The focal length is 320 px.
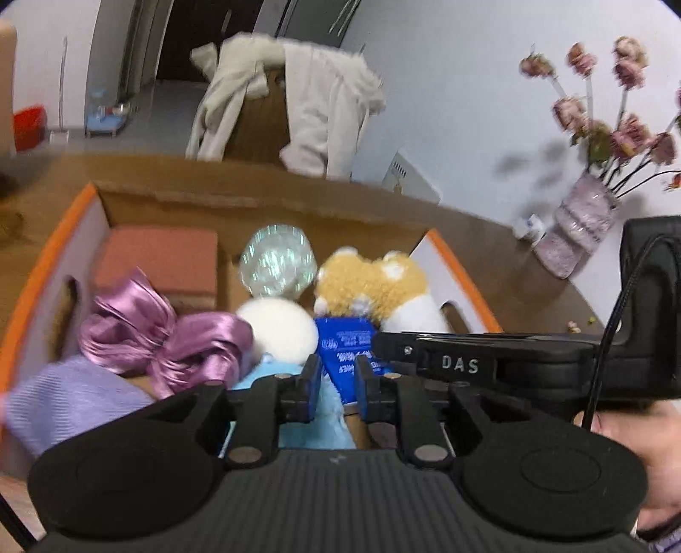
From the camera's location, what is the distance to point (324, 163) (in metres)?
0.917

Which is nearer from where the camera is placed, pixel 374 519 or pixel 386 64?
pixel 374 519

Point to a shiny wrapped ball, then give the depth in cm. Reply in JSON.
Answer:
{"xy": [277, 260], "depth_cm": 23.2}

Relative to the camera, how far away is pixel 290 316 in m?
0.220

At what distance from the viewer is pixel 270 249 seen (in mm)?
232

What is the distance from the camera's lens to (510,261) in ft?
1.755

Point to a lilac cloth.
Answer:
(72, 404)

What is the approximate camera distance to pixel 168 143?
1.950 metres

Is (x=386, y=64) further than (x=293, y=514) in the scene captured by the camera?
Yes

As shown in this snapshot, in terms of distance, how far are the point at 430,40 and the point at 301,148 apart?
972 millimetres

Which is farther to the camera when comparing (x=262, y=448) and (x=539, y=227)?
(x=539, y=227)

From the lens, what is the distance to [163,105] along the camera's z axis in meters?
2.510

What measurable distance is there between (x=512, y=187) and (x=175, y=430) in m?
0.990

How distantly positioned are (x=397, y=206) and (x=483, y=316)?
0.302 meters

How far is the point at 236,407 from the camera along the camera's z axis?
92 mm

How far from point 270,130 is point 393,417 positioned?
94.1cm

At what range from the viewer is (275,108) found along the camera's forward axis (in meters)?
0.822

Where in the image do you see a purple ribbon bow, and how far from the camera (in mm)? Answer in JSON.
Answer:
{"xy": [162, 336], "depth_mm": 169}

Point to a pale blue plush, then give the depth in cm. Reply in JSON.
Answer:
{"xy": [324, 421], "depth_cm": 14.7}

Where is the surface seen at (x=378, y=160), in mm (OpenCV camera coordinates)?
(204, -644, 1562)

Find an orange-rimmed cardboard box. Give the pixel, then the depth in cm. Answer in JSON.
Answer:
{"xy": [451, 260], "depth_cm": 29.2}

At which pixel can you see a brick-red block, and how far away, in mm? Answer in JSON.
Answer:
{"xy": [158, 264], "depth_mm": 210}

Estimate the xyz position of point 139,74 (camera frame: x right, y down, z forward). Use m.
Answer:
(-2.260, -2.380, 2.471)
